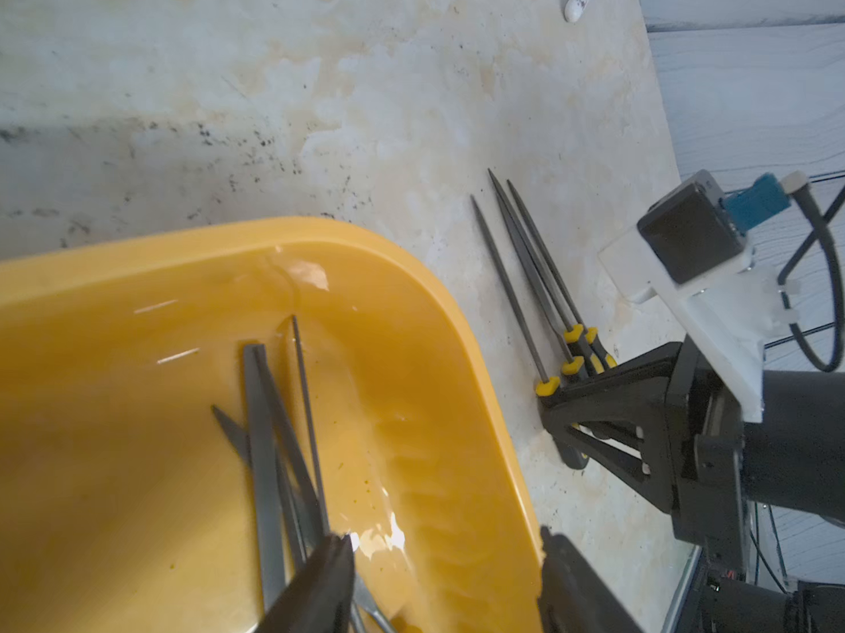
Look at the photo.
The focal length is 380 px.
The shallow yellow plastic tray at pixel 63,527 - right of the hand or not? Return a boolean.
False
